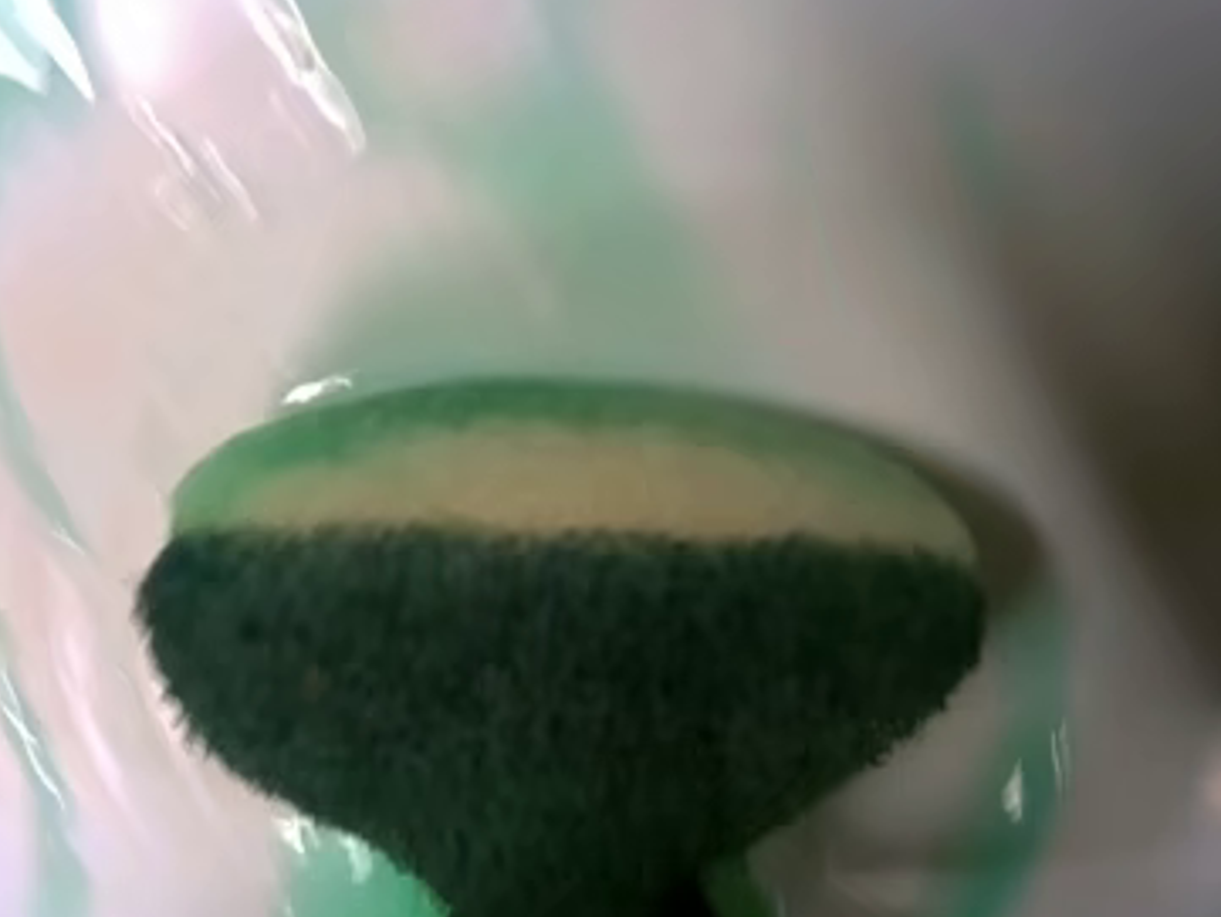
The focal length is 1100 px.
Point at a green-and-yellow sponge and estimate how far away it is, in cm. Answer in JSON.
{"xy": [573, 702], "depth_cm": 7.5}
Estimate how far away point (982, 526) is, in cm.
8.7
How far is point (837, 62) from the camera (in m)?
0.076
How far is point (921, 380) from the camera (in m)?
0.083
